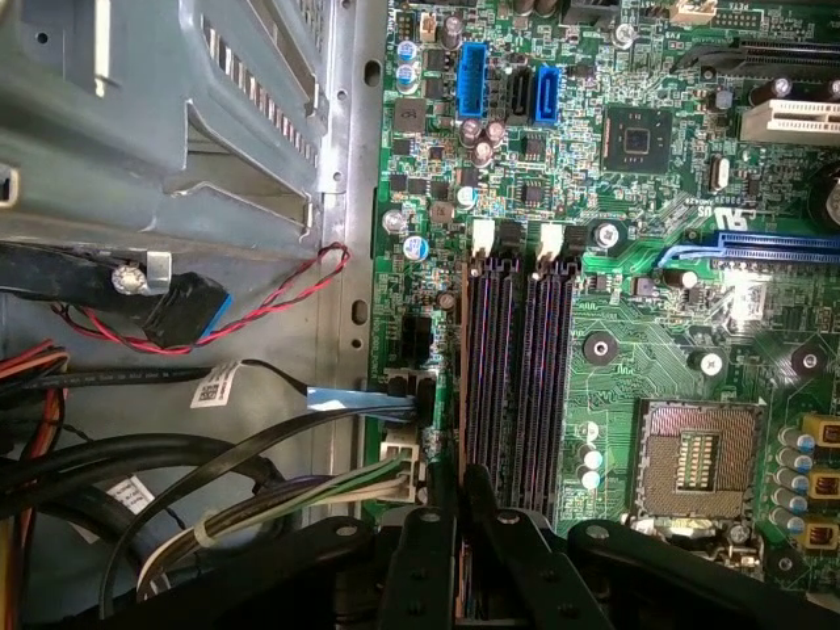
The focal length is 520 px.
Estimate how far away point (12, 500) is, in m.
0.128
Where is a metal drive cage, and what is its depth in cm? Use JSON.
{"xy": [198, 118], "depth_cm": 7.8}
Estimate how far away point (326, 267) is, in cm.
19.0
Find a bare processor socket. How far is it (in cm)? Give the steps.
Pixel: (696, 453)
Opposite edges: (639, 457), (753, 462)
Apparent span = √((753 - 639)² + (462 - 457)²) = 114 px
Physical span ≈ 4.2 cm
Distance = focal length · physical span / apparent span = 520 · 4.2 / 114 = 19.2 cm
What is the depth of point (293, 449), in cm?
19.3
